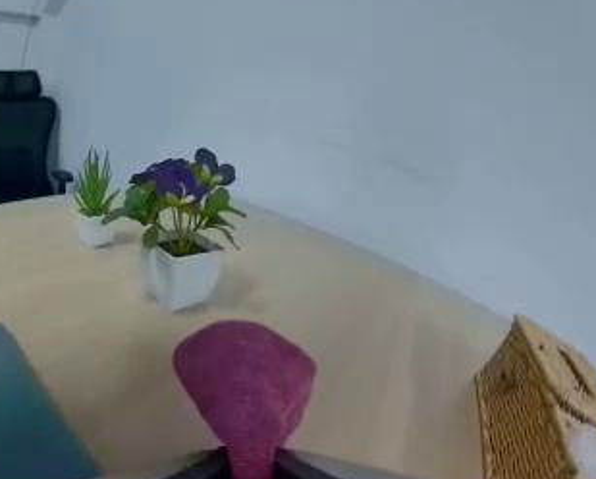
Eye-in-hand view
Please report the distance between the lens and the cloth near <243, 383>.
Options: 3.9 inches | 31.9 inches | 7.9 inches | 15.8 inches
3.9 inches
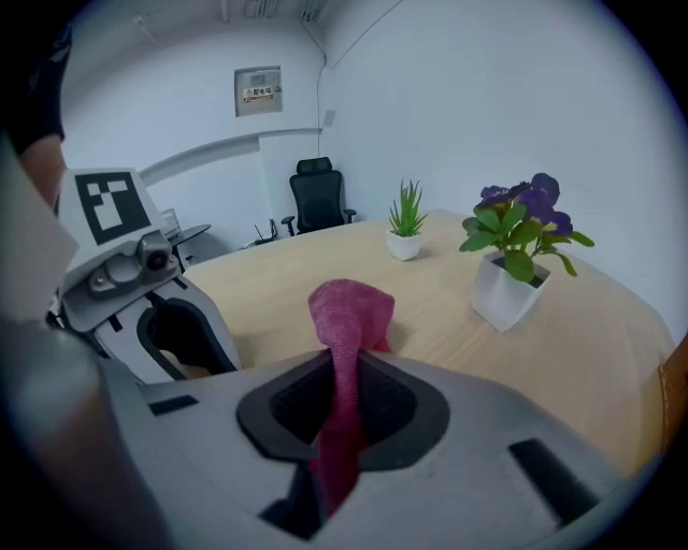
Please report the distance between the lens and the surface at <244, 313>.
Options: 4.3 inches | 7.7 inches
7.7 inches
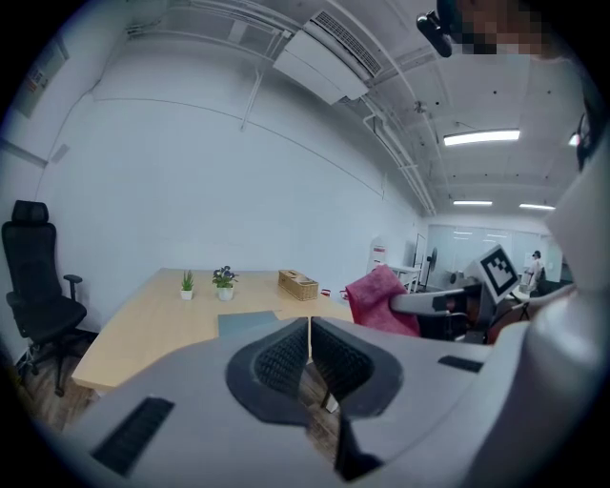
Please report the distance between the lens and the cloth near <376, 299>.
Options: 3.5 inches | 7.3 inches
7.3 inches
